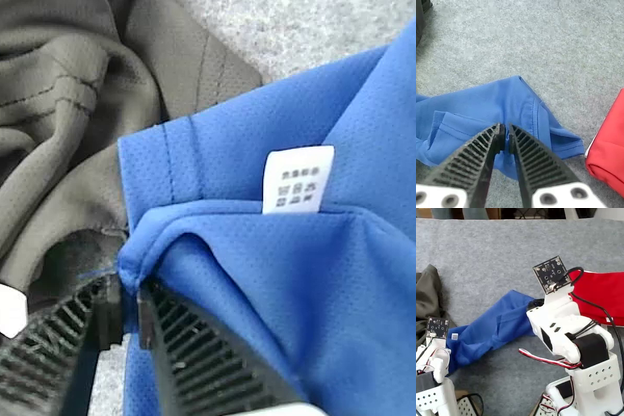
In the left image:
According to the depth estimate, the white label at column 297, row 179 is 98 millimeters from the camera.
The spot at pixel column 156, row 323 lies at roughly 98 millimeters from the camera.
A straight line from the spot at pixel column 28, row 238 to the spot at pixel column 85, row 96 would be 38 millimeters long.
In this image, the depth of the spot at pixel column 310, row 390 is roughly 112 millimeters.
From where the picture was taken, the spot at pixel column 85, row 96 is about 114 millimeters away.
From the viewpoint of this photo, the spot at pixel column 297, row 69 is 139 millimeters away.
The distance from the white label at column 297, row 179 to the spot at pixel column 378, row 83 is 41 millimeters.
